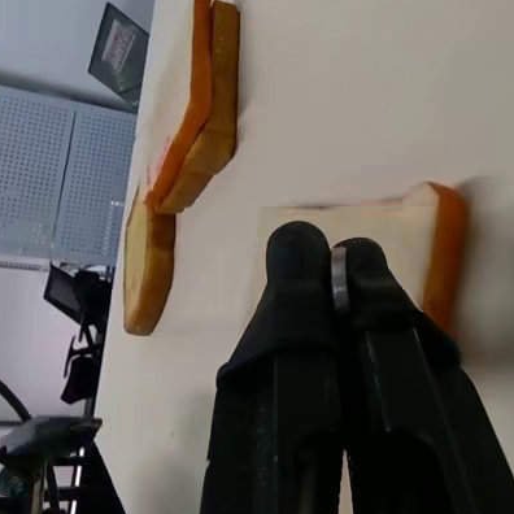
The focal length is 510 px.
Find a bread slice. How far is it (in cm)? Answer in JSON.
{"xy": [213, 149], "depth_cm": 29.7}
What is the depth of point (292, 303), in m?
0.074
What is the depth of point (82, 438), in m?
0.233
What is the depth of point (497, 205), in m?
0.117
